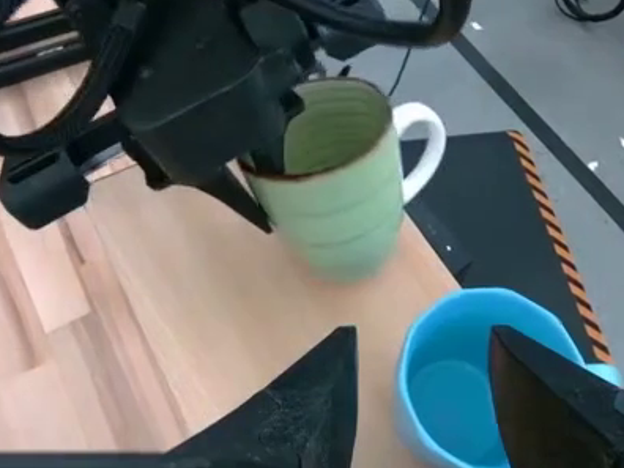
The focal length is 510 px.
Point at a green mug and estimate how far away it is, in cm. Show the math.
Position in the image: (333, 200)
Endpoints: (296, 249), (380, 92)
Apparent size = sqrt((380 - 296)^2 + (249 - 92)^2) = 178 px
True size: about 9.9 cm
Depth = focal length * true size / apparent size = 510 * 9.9 / 178 = 28.4 cm
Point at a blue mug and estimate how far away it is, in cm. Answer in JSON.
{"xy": [445, 413], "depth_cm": 31.0}
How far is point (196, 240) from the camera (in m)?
0.354
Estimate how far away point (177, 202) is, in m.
0.365
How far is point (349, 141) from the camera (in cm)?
28.5
